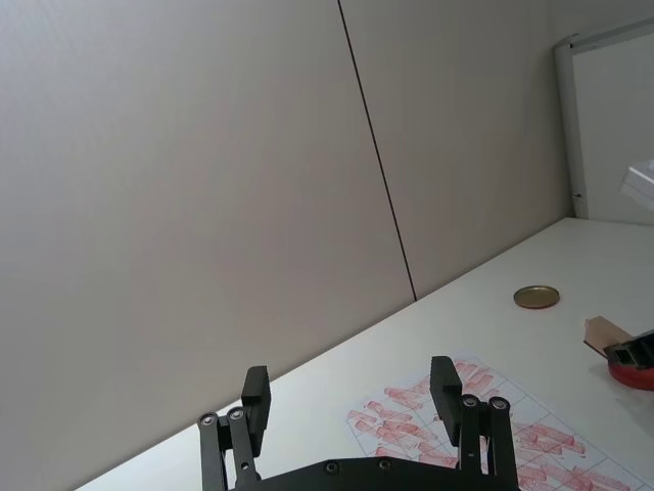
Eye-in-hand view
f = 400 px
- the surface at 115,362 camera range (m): 0.54
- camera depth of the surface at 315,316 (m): 0.66
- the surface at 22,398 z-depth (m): 0.50
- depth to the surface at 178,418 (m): 0.59
